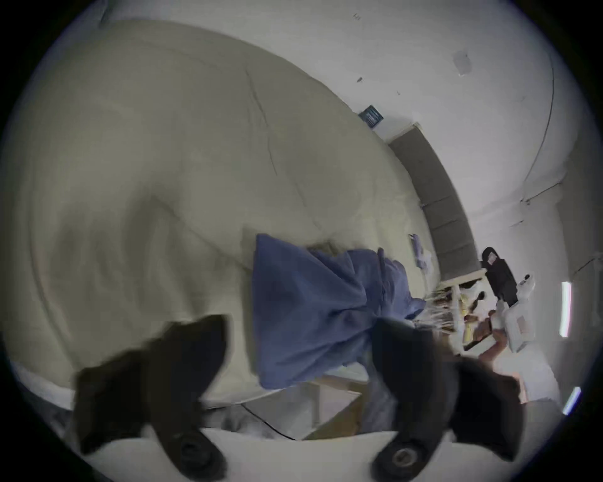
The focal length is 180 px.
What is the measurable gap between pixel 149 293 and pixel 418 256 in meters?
0.873

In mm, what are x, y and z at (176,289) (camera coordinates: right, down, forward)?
(-103, 40, 121)

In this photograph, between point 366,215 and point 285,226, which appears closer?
point 285,226

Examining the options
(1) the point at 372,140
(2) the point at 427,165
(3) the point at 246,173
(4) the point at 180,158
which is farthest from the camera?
(2) the point at 427,165

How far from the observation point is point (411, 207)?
0.815 m

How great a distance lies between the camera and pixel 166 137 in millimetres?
142

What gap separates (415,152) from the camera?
3.329 ft

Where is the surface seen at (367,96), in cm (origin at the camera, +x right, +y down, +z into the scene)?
(43.6, -96.8, 87.5)

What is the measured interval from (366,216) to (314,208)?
18.8cm

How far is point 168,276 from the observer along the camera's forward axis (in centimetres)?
11.9

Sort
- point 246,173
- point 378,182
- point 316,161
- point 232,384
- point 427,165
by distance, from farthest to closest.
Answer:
point 427,165 > point 378,182 > point 316,161 > point 246,173 > point 232,384

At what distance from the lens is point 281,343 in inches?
6.13

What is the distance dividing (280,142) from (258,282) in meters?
0.234

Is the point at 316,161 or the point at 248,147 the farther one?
the point at 316,161

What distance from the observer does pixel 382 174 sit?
646 mm

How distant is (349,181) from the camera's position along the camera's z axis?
0.399 meters

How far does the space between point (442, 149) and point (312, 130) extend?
185.2 cm

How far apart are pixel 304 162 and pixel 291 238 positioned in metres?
0.156

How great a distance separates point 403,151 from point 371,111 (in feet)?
1.238

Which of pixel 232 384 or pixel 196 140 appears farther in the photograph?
pixel 196 140

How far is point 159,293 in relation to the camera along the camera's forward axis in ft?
0.358

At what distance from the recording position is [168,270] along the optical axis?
0.121 meters

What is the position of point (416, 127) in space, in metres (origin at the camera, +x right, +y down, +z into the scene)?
(0.895, -0.892, 1.011)
